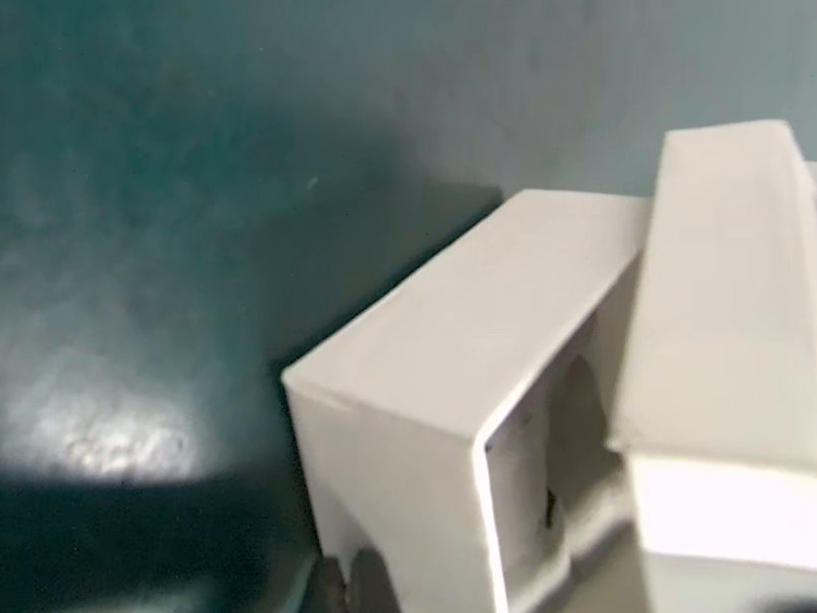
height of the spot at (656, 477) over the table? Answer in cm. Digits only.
4.6

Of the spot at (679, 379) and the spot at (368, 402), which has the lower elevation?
spot at (368, 402)

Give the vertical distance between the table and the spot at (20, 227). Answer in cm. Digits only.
0.0

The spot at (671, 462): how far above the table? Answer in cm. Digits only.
4.7

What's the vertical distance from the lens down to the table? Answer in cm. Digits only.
6.8

